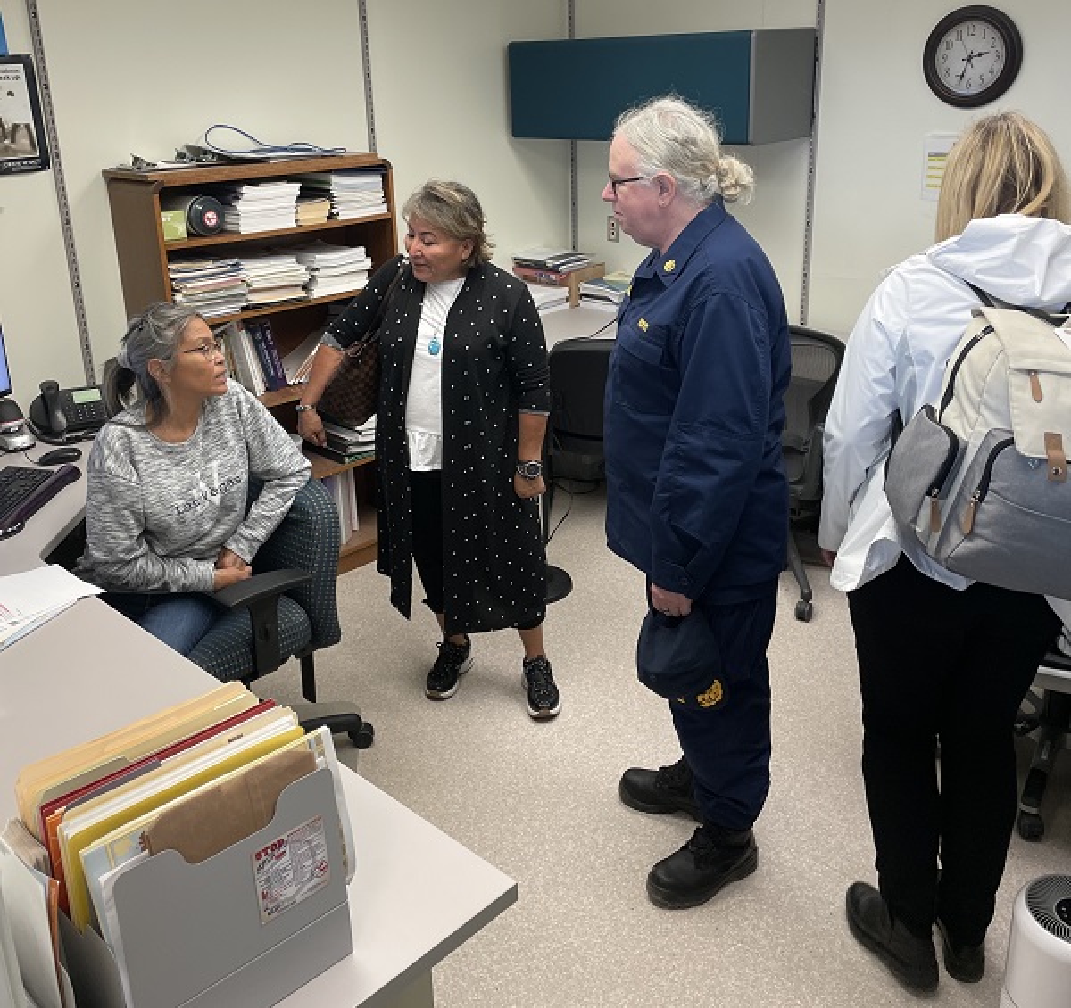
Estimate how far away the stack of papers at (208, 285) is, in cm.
327.3
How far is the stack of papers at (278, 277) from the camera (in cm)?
344.3
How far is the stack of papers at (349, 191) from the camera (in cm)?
353.9
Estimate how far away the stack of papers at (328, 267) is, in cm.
359.8
